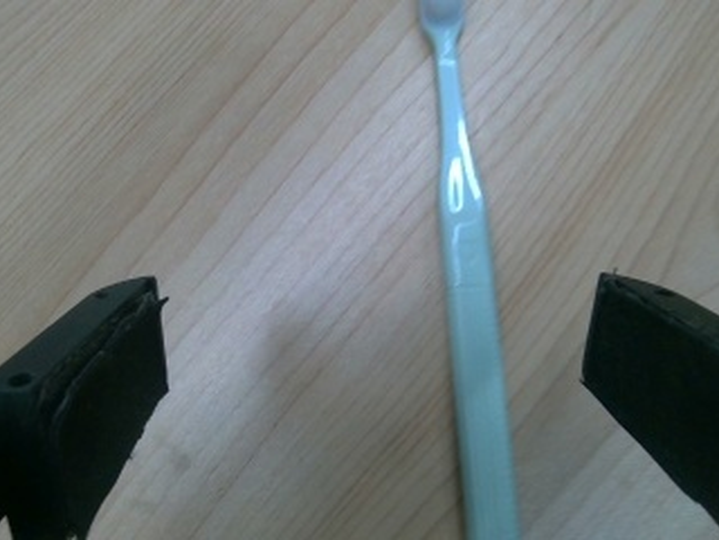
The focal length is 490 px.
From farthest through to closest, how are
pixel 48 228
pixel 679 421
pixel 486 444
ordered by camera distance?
pixel 48 228
pixel 486 444
pixel 679 421

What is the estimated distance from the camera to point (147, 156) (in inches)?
5.83

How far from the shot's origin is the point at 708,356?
71 millimetres

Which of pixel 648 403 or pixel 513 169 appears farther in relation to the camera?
pixel 513 169

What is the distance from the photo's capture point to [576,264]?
0.135m

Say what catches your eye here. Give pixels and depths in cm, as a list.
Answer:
- toothbrush [470, 293]: 13.2 cm

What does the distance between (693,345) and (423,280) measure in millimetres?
71

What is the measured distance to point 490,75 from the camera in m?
0.144

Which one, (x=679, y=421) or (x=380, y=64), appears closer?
(x=679, y=421)

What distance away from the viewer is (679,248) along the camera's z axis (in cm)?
13.4

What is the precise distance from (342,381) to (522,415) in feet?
0.158

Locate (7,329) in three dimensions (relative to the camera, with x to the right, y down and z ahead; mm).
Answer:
(-110, 19, 144)

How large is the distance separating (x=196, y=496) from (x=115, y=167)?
0.102 m

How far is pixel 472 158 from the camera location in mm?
140

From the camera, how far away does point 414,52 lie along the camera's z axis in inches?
5.77

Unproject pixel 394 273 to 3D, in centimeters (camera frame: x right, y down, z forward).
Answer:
(0.9, 0.1, 13.9)

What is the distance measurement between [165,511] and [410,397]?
77mm

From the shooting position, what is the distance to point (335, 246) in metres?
0.141
